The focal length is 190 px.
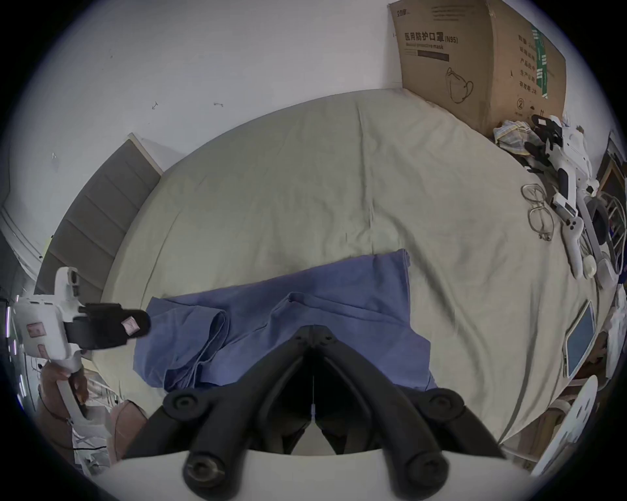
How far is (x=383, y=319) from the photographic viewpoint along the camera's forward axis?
178 mm

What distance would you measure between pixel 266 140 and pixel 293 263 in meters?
0.47

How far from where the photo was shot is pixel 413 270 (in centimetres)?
19.6

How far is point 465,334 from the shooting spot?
0.14 metres

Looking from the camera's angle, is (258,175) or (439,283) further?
(258,175)

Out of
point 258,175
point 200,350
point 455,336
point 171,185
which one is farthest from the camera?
point 171,185

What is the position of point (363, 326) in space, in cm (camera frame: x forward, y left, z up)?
(17.9, -5.2, -7.9)

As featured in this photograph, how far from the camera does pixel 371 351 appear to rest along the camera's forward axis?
0.16m

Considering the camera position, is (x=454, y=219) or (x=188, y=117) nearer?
(x=454, y=219)

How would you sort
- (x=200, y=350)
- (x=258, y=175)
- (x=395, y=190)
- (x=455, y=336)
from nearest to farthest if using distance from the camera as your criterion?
(x=455, y=336), (x=200, y=350), (x=395, y=190), (x=258, y=175)

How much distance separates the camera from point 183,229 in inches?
14.95

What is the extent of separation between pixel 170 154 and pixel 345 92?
1.05 metres

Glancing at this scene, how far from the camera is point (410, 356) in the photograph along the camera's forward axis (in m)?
0.15

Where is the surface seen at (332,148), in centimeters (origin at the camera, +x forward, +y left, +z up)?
(37.4, -4.4, 22.8)

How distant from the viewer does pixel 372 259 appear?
212 mm

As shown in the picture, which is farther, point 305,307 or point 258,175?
point 258,175

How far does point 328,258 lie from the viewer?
0.770 feet

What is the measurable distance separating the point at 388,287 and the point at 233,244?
0.810ft

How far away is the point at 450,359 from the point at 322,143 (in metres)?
0.47

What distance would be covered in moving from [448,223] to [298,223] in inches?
8.69

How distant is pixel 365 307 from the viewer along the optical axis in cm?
19.0

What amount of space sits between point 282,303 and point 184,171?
2.716 ft

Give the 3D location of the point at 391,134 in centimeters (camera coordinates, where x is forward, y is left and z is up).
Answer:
(35.9, -18.5, 27.6)
